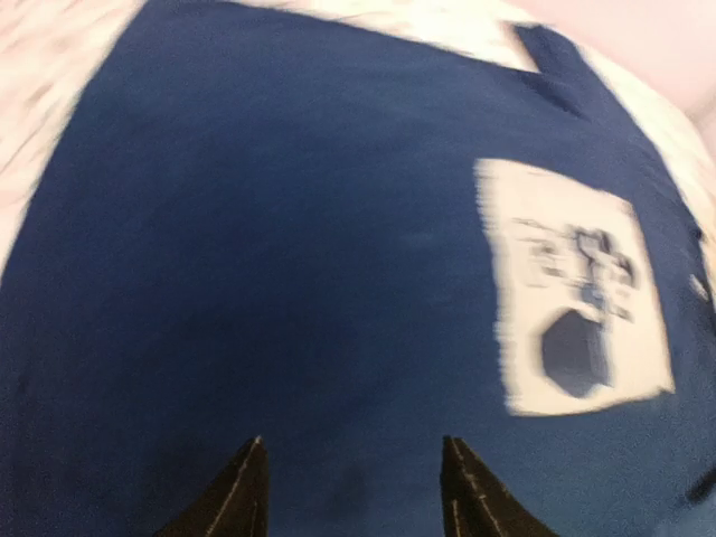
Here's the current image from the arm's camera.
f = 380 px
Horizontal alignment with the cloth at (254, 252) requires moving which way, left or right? Left.
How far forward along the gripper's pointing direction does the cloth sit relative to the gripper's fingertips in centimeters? About 9.9 centimetres.
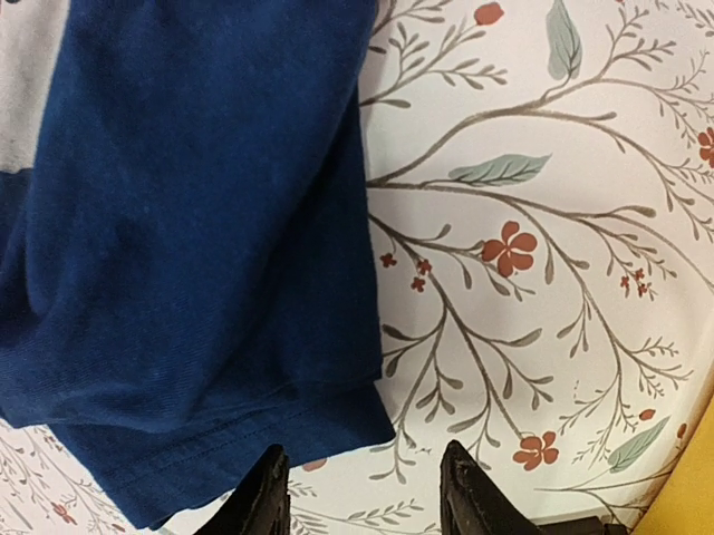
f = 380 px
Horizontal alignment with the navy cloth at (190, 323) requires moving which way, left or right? Left.
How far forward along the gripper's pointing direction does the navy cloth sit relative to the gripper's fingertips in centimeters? About 1.5 centimetres.
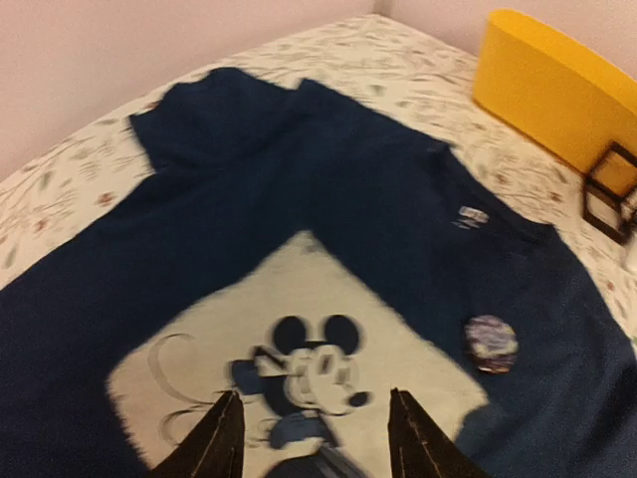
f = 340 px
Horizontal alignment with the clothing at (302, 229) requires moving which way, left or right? Left.
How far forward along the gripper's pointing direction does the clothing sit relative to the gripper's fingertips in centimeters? About 16.9 centimetres.
